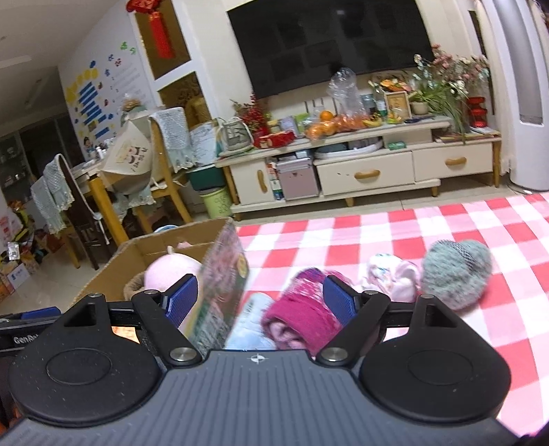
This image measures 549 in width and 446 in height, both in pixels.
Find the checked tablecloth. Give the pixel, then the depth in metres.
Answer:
[379,226], 0.366 metres

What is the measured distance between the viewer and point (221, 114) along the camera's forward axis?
154.4cm

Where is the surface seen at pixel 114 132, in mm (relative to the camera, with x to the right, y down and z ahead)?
(-1439, -811, 1913)

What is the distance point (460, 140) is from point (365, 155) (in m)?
0.499

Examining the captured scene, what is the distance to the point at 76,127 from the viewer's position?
2.054 metres

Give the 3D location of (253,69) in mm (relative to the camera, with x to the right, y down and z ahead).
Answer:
(-109, -878, 1298)

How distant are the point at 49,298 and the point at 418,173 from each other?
8.207 ft

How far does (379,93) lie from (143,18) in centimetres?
175.0

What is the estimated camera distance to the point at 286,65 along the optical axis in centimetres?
123.7

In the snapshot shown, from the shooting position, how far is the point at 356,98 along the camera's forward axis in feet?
3.539

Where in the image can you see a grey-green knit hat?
(456, 273)

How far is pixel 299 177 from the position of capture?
1282mm

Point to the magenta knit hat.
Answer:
(303,316)

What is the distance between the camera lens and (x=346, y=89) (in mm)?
1056

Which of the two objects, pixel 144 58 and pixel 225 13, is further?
pixel 144 58

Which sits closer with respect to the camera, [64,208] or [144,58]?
[64,208]

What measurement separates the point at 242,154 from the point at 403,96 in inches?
35.86

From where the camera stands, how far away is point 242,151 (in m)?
1.391

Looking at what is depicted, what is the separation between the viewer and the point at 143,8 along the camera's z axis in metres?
1.197
